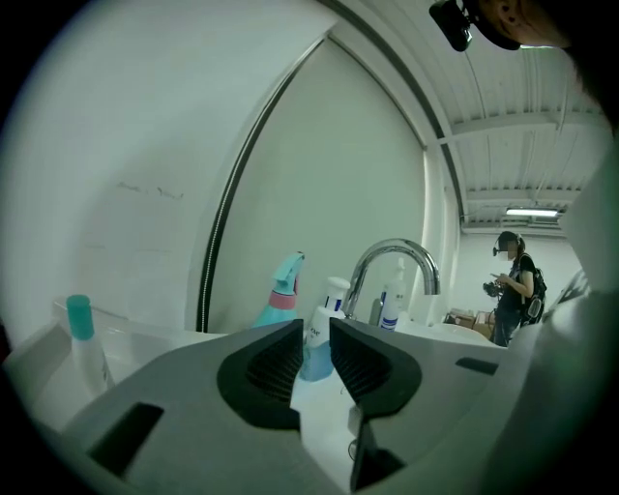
What's the distance to the surface at 394,290 from the camera position?
340 millimeters.
What's the distance to the surface at 383,209 from the camera position?
755 millimeters.
What's the distance to the surface at 205,223 from the camera position?
196 millimeters.
What's the distance to the surface at 271,247 from the camera position?
422 millimeters.
What's the distance to the surface at 334,287 from the camera position?
207 millimeters.
